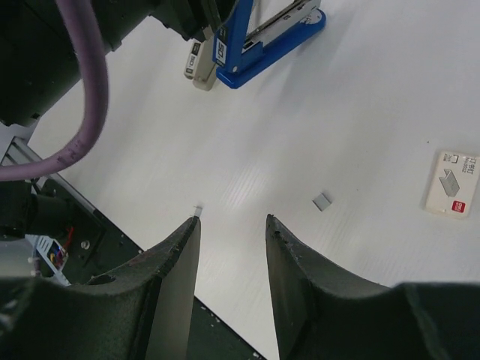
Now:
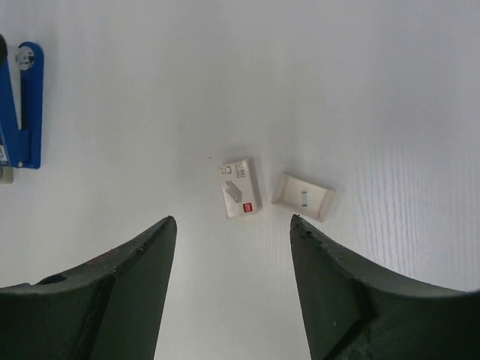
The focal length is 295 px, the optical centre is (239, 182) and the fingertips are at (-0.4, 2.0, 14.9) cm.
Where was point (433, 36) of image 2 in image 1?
out of view
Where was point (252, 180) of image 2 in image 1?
[475, 182]
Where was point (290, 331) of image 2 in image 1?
out of view
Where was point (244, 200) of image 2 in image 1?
[458, 198]
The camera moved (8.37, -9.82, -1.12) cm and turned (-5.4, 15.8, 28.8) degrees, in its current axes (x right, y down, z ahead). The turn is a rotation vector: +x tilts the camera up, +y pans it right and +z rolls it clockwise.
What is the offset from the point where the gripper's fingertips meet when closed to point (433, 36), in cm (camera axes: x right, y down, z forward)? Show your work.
In image 1: out of view, so can't triangulate
Estimated depth ≈ 24.6 cm
Right of the camera ≈ 16.4 cm
Down from the camera ≈ -12.4 cm
From the fingertips = (right, down, depth) − fingertips = (16.4, -12.4, 24.6) − (-0.4, 2.0, 14.9) = (16.8, -14.4, 9.7) cm
Is that point where the fingertips would close? no
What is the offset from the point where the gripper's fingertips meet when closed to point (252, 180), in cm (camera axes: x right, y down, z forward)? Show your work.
In image 1: (475, 182)
Lens distortion: small
Without the rotation = (475, 182) rotated by (5.4, -15.8, -28.8) degrees = (339, 76)
Shift in y = 76 − 180 = -104 px
Pixels from centre = 76 − 182 = -106 px
Depth = (focal length × move down − pixels from centre × move ahead) / shift = (295 × (-9.82) − (-106) × (-1.12)) / (-104) = (-2896.9 − 118.72) / (-104) = -3015.62 / (-104) = 29.0 cm
Right of the camera = (x − centre x) × depth / focal length = (252 − 239) × 29.0 / 295 = 1.3 cm
Down from the camera = (y − centre y) × depth / focal length = (180 − 182) × 29.0 / 295 = -0.2 cm
From the fingertips = (right, down, depth) − fingertips = (1.3, -0.2, 29.0) − (-0.4, 2.0, 14.9) = (1.7, -2.2, 14.1) cm
Is that point where the fingertips would close? no
